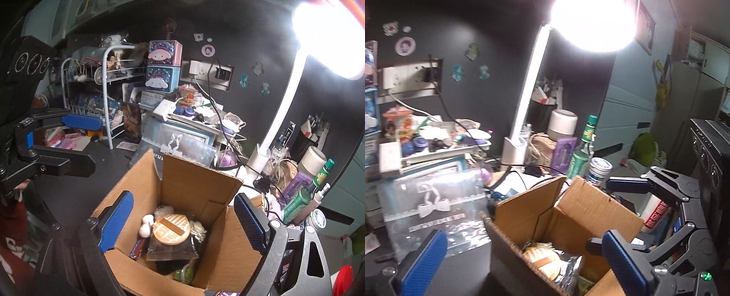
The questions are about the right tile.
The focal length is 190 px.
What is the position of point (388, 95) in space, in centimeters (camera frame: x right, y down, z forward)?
(-38.8, -15.5, 33.6)

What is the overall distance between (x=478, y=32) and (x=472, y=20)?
4.1cm

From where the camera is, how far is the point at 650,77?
156.3cm

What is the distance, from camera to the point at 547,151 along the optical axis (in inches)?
24.54

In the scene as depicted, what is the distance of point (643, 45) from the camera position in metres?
1.23

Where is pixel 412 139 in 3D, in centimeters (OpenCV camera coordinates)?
(-28.1, -2.8, 32.3)

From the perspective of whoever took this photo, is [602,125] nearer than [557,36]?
No

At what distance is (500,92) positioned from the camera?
1.887 ft

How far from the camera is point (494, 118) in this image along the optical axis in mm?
599

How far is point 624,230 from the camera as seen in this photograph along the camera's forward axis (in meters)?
0.27

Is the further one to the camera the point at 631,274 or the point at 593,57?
the point at 593,57

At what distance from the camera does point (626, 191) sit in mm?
216

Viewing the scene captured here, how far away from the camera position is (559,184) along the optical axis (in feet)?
0.99

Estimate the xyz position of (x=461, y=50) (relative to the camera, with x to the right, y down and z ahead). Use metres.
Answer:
(-0.221, -0.280, 0.430)

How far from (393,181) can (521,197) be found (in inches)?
9.72

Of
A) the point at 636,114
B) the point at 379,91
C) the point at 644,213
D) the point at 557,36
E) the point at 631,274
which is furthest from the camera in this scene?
the point at 636,114

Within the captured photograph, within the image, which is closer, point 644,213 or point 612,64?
point 644,213

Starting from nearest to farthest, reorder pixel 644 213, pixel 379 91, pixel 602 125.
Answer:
pixel 379 91 → pixel 644 213 → pixel 602 125

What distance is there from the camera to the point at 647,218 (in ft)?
1.52

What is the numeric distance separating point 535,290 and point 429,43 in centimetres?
55.6

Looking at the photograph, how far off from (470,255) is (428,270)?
29.0 centimetres

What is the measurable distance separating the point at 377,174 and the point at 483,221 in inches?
10.24

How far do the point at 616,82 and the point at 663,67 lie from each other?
1345 mm
